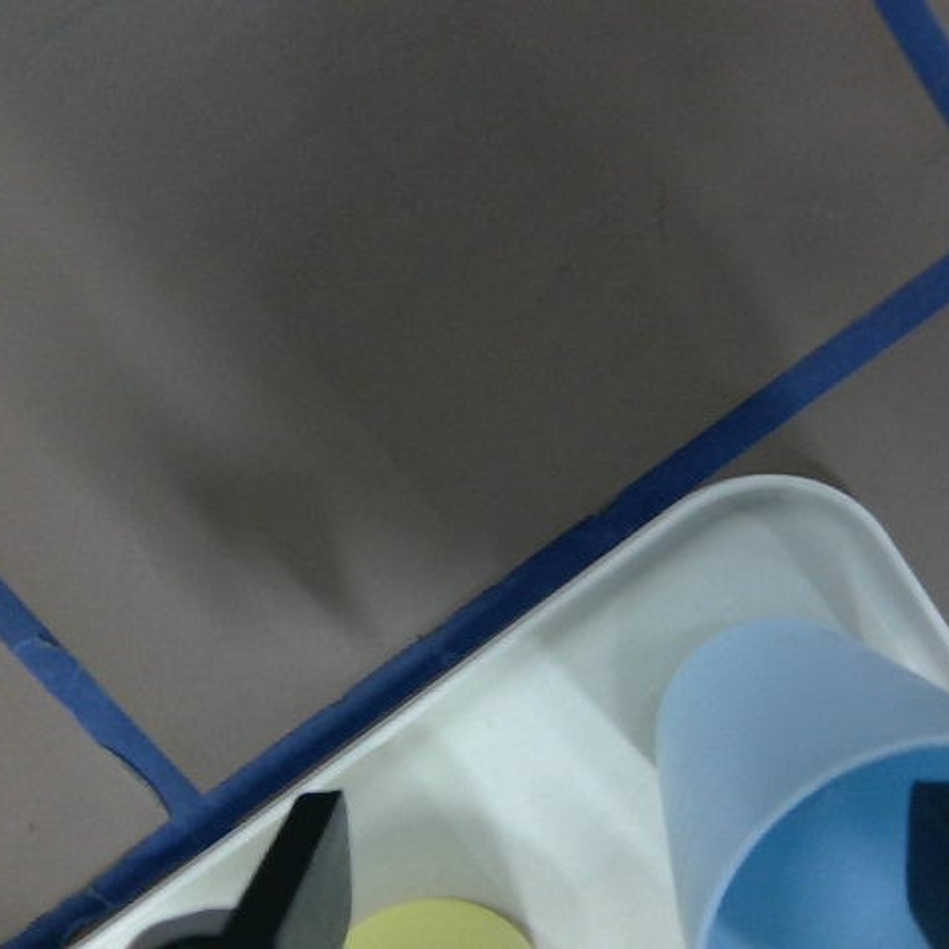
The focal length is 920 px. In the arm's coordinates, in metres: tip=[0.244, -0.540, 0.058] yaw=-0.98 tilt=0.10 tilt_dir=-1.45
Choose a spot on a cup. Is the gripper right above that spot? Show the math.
Cup: at (797, 740)
Spot straight below the gripper: (582, 682)
Gap right in the picture ≈ 0.029 m
Gap up in the picture ≈ 0.013 m, ignoring height (the point only appears below the landing spot because of the viewpoint)
Picture right, in the arm's axes = (cos(yaw), sin(yaw)) = (cos(-0.98), sin(-0.98)) = (0.557, -0.830)
Picture up, in the arm's axes = (-sin(yaw), cos(yaw)) = (0.830, 0.557)
Move = gap right × picture right + gap up × picture up = 0.029 × (0.557, -0.830) + 0.013 × (0.830, 0.557) = (0.027, -0.017) m
Target = tip + move = (0.244, -0.540) + (0.027, -0.017) = (0.271, -0.557) m
Distance to move = √(0.027² + (-0.017)²) = 0.032 m
Lined up (within 0.02 m)? 0.032 ≥ 0.02, so no
